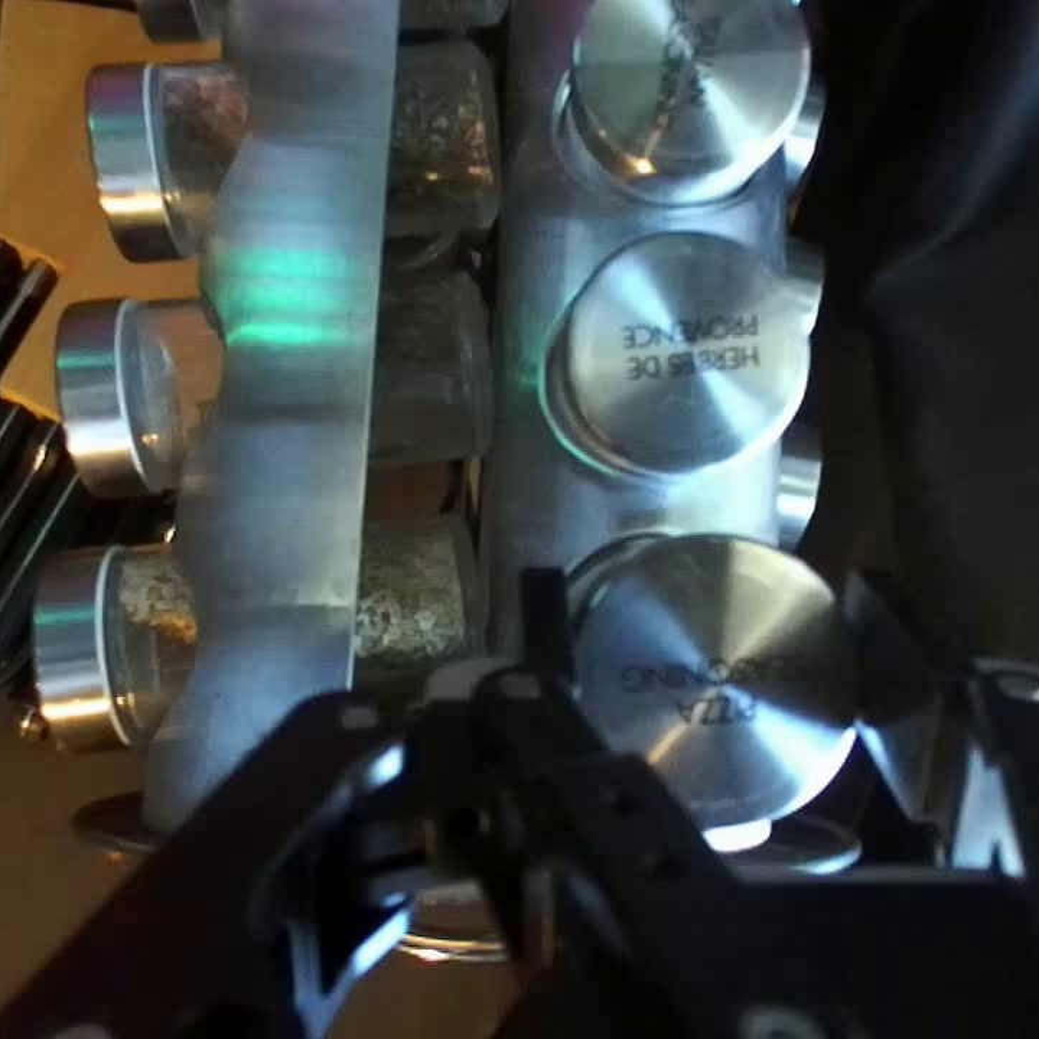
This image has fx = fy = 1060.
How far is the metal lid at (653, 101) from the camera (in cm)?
18.2
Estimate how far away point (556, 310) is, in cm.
19.0
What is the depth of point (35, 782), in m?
0.508
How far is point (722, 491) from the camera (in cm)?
18.1
